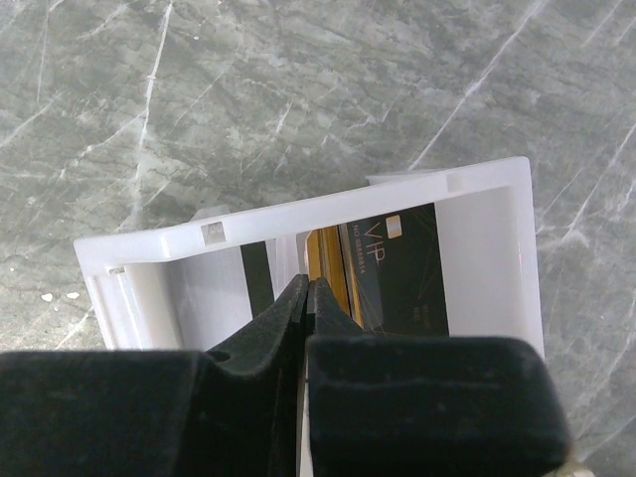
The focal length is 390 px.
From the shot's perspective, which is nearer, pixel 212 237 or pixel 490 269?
pixel 212 237

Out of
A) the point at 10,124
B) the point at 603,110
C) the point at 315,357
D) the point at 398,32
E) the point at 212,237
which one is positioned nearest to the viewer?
the point at 315,357

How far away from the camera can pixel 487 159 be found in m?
0.238

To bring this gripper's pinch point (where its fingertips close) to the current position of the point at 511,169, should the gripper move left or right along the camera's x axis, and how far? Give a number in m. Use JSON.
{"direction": "right", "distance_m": 0.077}

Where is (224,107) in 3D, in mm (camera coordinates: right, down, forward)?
(-51, -64, 195)

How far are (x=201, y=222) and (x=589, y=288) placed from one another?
10.82 inches

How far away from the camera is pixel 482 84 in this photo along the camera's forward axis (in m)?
0.231

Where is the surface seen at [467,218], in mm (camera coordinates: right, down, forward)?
(69, -9, 189)

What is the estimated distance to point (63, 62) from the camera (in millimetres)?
175

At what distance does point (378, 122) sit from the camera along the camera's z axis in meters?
0.217

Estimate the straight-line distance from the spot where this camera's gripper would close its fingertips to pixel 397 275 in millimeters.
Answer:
74

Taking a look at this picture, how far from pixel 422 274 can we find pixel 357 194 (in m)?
0.095

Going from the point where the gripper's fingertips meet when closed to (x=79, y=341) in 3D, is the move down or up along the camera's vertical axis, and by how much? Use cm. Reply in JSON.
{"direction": "down", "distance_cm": 3.5}

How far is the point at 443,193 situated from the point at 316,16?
12.2 cm

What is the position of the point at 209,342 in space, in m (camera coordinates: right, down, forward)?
(-0.061, 0.056, 0.206)

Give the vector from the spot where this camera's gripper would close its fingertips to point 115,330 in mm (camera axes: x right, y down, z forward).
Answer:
(-82, 21, 7)

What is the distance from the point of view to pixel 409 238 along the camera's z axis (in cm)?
21.1

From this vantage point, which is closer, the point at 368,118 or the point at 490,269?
the point at 490,269

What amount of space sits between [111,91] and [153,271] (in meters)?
0.086

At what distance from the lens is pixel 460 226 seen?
19.6 centimetres

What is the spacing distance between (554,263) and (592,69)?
0.423 feet

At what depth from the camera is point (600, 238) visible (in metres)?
0.271

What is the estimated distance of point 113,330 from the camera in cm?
15.7

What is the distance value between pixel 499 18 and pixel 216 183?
0.624 feet

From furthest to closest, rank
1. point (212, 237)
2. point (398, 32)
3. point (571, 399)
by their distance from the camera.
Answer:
point (571, 399) > point (398, 32) > point (212, 237)

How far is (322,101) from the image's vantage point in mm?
208

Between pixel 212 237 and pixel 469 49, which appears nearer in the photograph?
pixel 212 237
